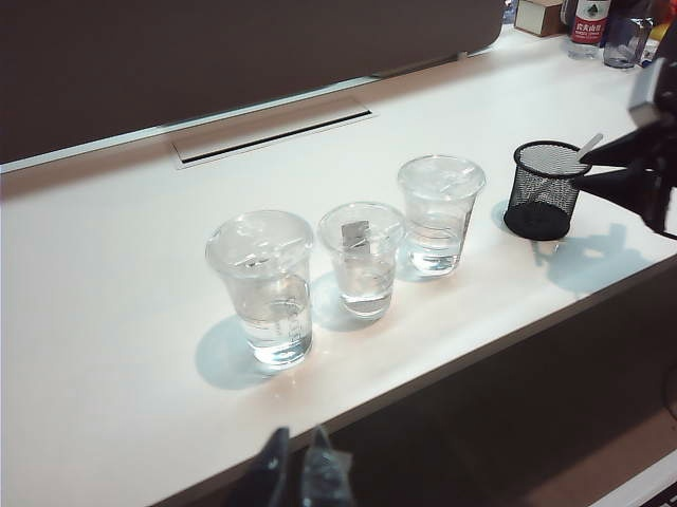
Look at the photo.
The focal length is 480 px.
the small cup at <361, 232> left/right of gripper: right
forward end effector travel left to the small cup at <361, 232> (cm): 37.9
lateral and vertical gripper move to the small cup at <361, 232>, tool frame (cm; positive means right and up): [2.0, -14.0]
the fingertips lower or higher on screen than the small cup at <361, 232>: lower
